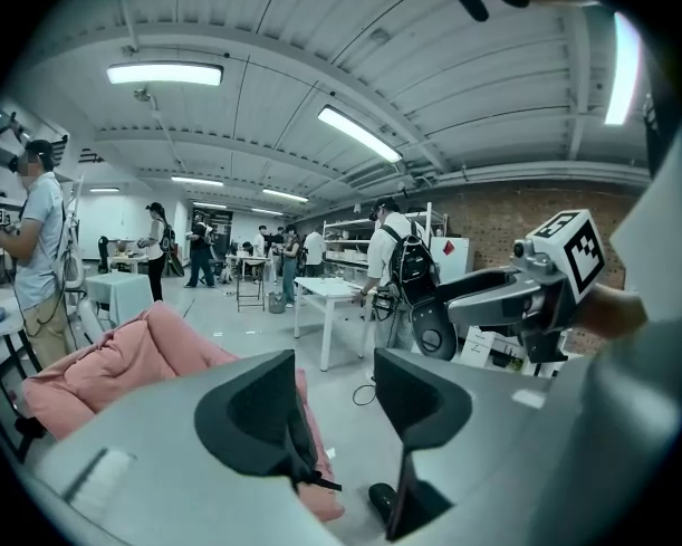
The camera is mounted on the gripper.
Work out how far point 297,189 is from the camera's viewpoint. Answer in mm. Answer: 4597 millimetres
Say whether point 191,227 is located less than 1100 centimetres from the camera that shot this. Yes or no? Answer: yes
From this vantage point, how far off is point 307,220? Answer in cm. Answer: 570.3 centimetres
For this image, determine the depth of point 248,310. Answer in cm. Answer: 269.4 centimetres
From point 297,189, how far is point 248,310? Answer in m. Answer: 3.716 metres
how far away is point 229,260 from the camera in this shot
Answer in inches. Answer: 173.3 inches
